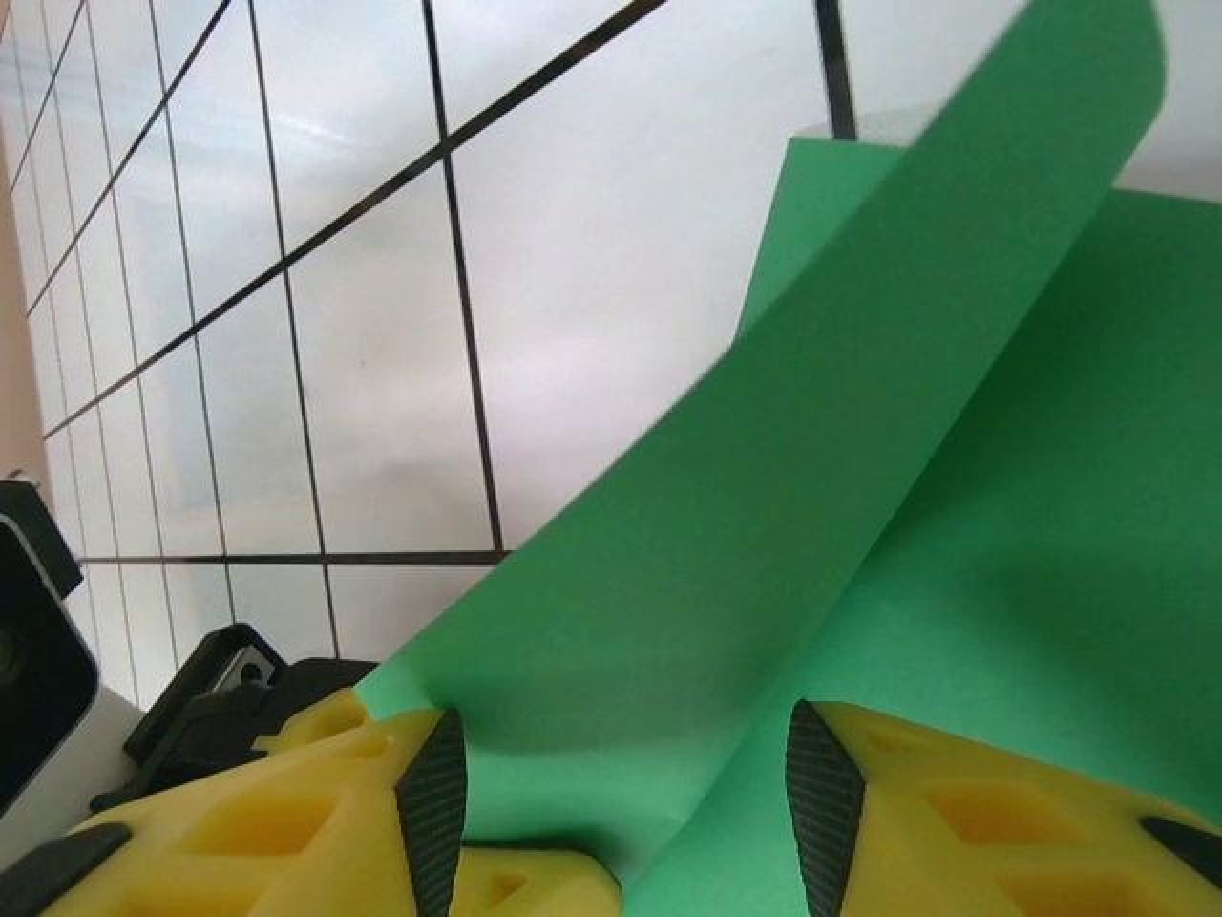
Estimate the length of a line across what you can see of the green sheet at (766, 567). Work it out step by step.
True size: about 12.7 cm
Opposite edges: (549, 837), (1161, 78)
Size in the image = sqrt((1161 - 549)^2 + (837 - 78)^2) = 975 px
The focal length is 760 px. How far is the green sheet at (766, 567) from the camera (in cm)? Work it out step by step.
Depth = focal length * true size / size in the image = 760 * 12.7 / 975 = 9.9 cm
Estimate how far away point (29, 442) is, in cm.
62.9
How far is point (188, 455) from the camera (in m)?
0.346
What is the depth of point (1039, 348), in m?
0.094
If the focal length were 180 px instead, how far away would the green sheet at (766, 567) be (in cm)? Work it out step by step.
Depth = focal length * true size / size in the image = 180 * 12.7 / 975 = 2.3 cm
